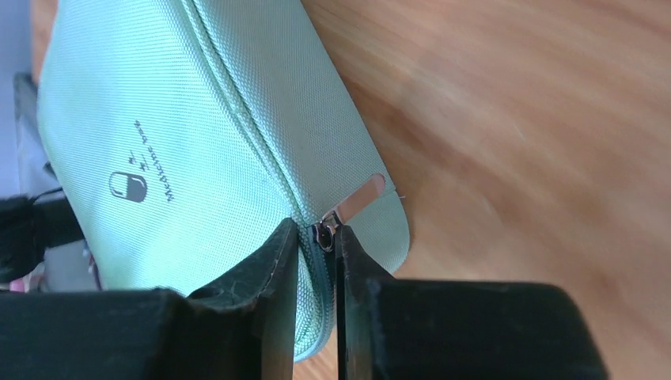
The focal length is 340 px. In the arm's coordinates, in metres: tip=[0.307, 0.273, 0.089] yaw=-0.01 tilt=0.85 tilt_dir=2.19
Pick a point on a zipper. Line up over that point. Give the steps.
Zipper: at (322, 229)
Going straight down, the gripper lands at: (390, 194)
Error right in the picture ≈ 0.007 m, ignoring height (the point only appears left of the landing spot because of the viewpoint)
Error up in the picture ≈ 0.003 m
Picture right, in the arm's axes = (cos(yaw), sin(yaw)) = (cos(-0.01), sin(-0.01)) = (1.000, -0.010)
Picture up, in the arm's axes = (-sin(yaw), cos(yaw)) = (0.010, 1.000)
Move = error right * picture right + error up * picture up = 0.007 * (1.000, -0.010) + 0.003 * (0.010, 1.000) = (0.007, 0.003) m
Goal = tip + move = (0.307, 0.273) + (0.007, 0.003) = (0.314, 0.276) m
Distance to move = sqrt(0.007^2 + 0.003^2) = 0.008 m
Lined up already (within 0.02 m)? 0.008 < 0.02, so yes
